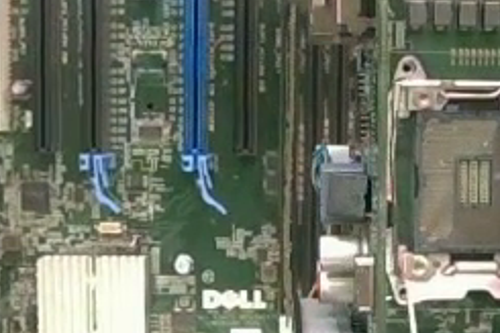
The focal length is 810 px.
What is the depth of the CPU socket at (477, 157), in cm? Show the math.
Physical size ≈ 8.7 cm
Edges: (477, 80), (477, 291)
Size in the image = 291 − 80 = 211 px
Depth = focal length × physical size ÷ size in the image = 810 × 8.7 ÷ 211 = 33.4 cm
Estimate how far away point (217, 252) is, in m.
0.336
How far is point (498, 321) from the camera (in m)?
0.340
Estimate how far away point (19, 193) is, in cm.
33.2
